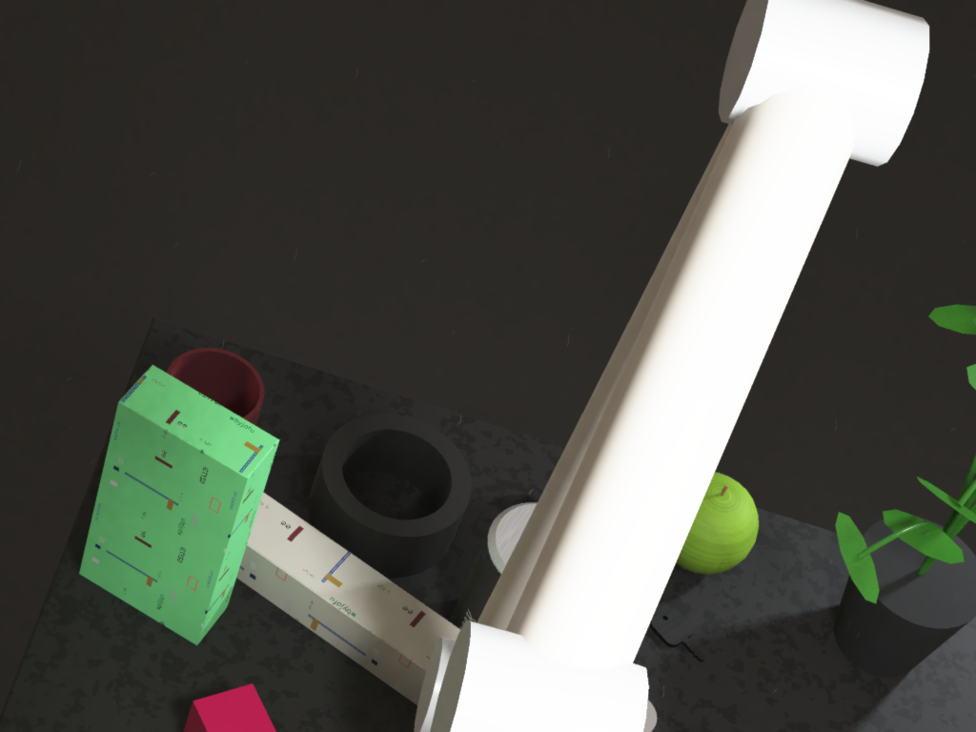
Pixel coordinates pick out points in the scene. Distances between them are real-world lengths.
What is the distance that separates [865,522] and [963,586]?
1.299 metres

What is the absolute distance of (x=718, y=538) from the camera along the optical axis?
165.7 centimetres

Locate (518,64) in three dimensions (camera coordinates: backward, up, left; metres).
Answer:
(-3.312, 0.413, -0.041)

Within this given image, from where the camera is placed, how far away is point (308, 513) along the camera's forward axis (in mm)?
1650

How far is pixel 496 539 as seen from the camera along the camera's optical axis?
5.038ft

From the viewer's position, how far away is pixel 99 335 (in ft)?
9.245

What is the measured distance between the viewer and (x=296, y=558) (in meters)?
1.575

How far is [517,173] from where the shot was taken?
317.2 cm

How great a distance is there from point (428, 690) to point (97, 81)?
1.815 metres

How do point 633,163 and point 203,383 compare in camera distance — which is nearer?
point 203,383

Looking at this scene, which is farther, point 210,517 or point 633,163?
point 633,163

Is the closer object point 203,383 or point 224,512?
point 224,512

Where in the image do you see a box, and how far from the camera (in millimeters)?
[175, 503], 1474 millimeters

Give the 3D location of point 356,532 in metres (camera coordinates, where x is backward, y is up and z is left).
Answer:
(-1.603, -0.110, 0.087)

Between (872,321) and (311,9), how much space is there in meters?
0.863

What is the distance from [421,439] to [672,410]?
0.769 meters

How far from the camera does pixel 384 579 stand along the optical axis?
1583mm

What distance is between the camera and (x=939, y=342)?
10.414 ft
